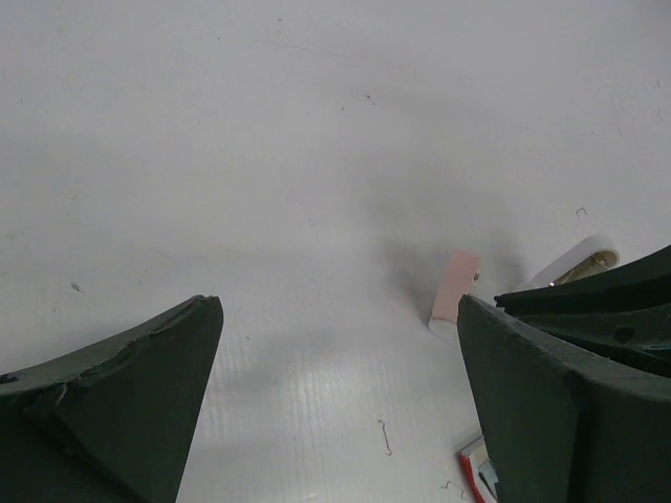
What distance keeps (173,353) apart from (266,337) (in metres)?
0.123

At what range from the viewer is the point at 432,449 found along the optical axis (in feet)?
0.825

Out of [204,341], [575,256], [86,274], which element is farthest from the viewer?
[575,256]

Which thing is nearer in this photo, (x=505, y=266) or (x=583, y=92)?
(x=505, y=266)

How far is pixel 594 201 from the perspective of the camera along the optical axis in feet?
1.289

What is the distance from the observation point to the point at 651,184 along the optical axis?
0.444 meters

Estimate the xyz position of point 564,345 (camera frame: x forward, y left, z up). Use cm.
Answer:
(9.7, -5.4, -2.1)

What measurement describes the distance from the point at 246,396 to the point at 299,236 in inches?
3.90

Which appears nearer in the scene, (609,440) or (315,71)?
(609,440)

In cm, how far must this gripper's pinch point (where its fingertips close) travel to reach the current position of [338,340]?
10.4

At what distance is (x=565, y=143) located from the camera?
0.403 m

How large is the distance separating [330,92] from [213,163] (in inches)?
4.32

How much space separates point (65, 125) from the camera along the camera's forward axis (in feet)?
0.732

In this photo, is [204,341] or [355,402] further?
[355,402]

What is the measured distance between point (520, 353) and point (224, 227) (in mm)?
186

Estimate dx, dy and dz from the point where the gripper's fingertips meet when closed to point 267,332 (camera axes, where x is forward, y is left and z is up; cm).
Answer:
(8.4, 3.9, -2.6)

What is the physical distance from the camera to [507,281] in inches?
12.50

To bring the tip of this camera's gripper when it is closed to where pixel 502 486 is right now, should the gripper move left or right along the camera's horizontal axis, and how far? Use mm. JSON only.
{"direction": "right", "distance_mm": 44}

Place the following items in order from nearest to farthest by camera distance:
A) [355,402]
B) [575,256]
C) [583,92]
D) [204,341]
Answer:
1. [204,341]
2. [355,402]
3. [575,256]
4. [583,92]

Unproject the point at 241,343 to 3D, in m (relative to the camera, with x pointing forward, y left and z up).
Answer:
(0.226, 0.052, -0.048)

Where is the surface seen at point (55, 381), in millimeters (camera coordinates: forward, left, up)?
(71, 49, -22)

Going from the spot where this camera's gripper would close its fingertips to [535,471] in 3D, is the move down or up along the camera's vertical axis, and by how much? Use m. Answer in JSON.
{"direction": "down", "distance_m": 0.029}

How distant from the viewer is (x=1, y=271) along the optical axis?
0.630 feet

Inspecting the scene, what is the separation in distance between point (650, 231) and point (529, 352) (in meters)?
0.430

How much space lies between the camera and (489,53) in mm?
397

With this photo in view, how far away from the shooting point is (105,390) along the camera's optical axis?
79mm

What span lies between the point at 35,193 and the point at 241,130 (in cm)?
12.0
